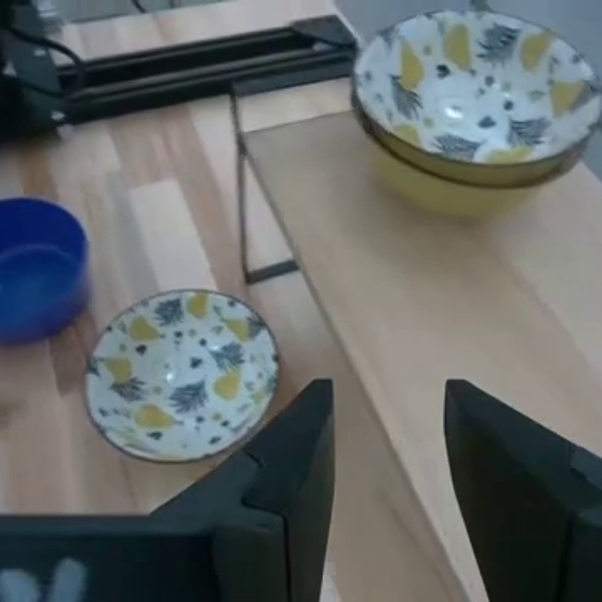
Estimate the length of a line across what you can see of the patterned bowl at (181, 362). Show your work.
Physical span ≈ 11.1 cm
Edges: (183, 291), (183, 460)
Apparent span = 460 − 291 = 169 px
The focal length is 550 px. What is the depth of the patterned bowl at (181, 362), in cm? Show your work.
Distance = focal length × physical span / apparent span = 550 × 11.1 / 169 = 36.1 cm
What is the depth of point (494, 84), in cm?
29.9
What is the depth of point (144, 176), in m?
0.51
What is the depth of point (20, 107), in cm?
50.4
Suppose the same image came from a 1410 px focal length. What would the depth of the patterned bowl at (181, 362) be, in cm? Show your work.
Distance = focal length × physical span / apparent span = 1410 × 11.1 / 169 = 92.6 cm
